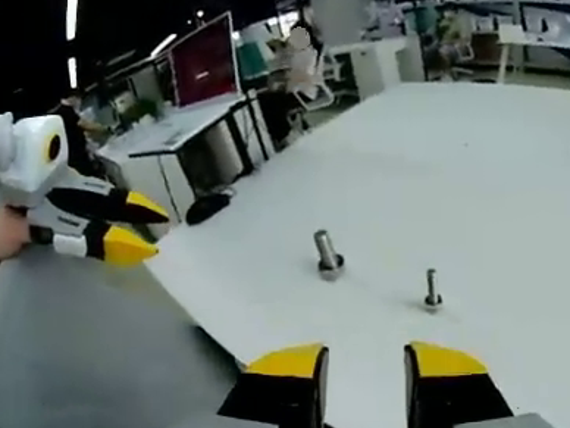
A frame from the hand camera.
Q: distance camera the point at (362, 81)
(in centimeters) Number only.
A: 357.0
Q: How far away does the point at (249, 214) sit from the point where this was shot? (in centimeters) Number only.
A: 63.0
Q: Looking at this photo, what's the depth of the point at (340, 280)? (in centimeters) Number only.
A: 39.6
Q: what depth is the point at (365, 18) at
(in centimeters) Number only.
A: 505.6
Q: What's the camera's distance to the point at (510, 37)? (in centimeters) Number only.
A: 190.4
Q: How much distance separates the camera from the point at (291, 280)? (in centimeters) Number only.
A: 42.8
